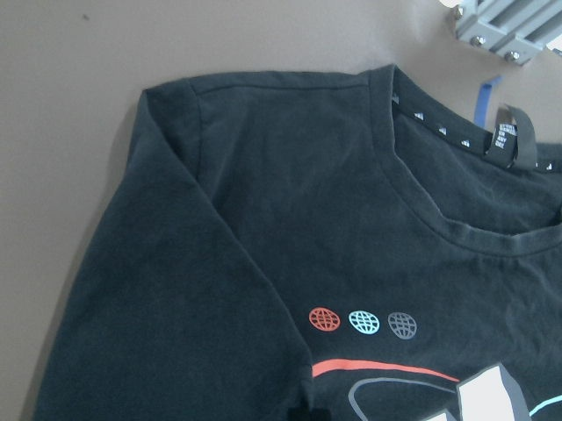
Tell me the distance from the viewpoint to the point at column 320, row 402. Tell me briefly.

About 22.9 cm from the camera.

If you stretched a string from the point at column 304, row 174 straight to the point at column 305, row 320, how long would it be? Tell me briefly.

8.8 cm or so.

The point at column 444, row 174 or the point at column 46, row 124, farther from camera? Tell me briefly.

It's the point at column 444, row 174.

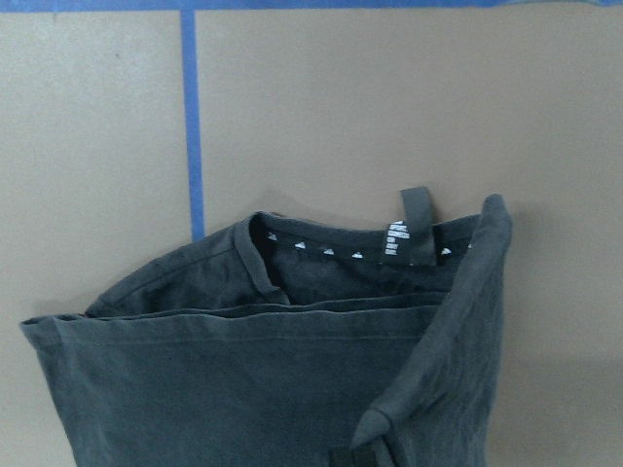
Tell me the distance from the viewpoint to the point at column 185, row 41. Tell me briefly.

About 30.1 cm from the camera.

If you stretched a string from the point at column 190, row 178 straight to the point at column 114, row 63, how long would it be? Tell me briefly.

9.3 cm or so.

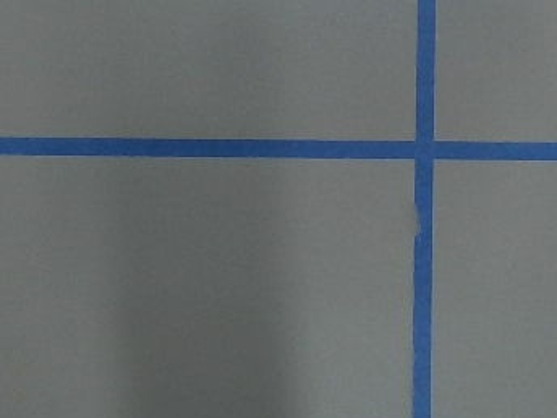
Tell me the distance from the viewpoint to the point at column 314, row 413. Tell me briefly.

About 40.6 cm from the camera.

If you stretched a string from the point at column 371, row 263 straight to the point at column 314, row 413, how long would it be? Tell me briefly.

8.6 cm or so.

